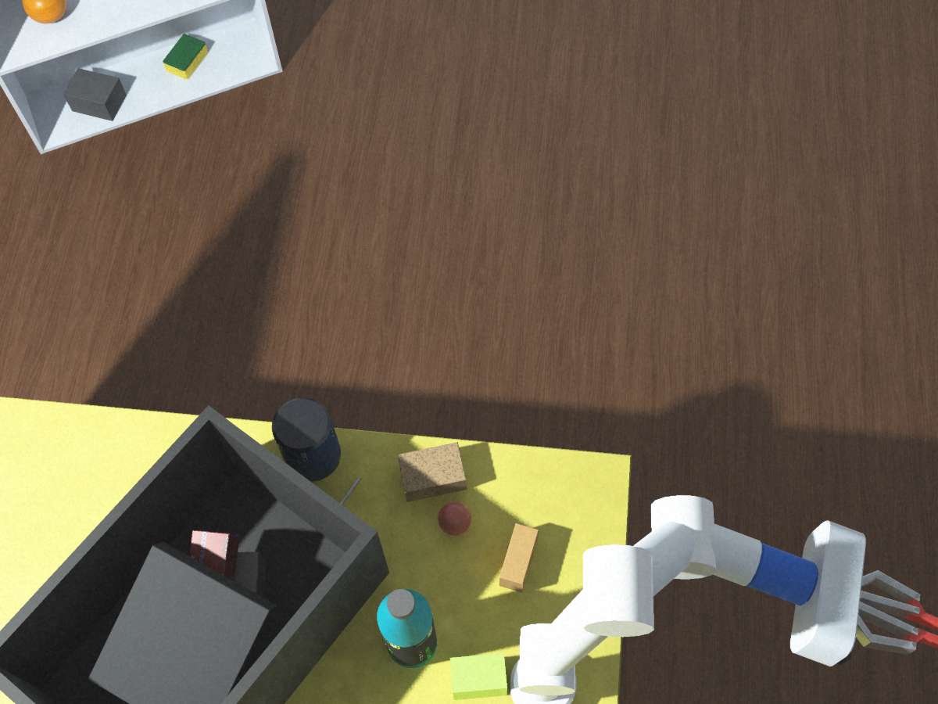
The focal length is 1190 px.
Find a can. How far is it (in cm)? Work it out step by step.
Pixel: (306, 438)
Edge pixels: (280, 450), (334, 428)
Apparent size = √((334 - 280)² + (450 - 428)²) = 58 px
True size ≈ 7.1 cm
Depth = focal length · true size / apparent size = 1190 · 7.1 / 58 = 145.7 cm
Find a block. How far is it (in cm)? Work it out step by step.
Pixel: (478, 677)
Edge pixels: (452, 679), (505, 674)
Apparent size = √((505 - 452)² + (679 - 674)²) = 53 px
True size ≈ 6.2 cm
Depth = focal length · true size / apparent size = 1190 · 6.2 / 53 = 139.2 cm
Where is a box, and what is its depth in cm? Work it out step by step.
Pixel: (432, 472)
Edge pixels: (402, 478), (463, 465)
Apparent size = √((463 - 402)² + (478 - 465)²) = 62 px
True size ≈ 7.9 cm
Depth = focal length · true size / apparent size = 1190 · 7.9 / 62 = 151.6 cm
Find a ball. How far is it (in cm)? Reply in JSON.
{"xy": [454, 519], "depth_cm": 148.5}
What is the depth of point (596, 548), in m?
1.02
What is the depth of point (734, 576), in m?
1.13
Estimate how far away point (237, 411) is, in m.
2.35
